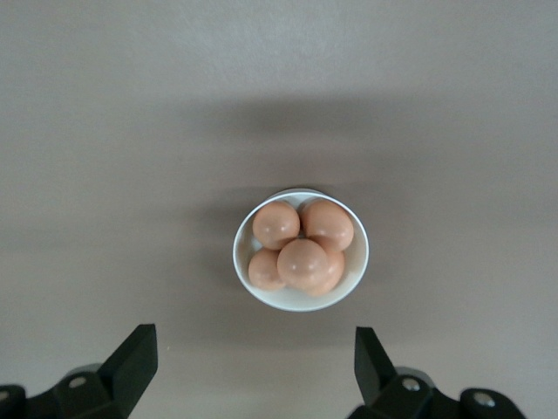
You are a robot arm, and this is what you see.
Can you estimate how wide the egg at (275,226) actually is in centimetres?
4.1
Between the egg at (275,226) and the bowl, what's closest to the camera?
egg
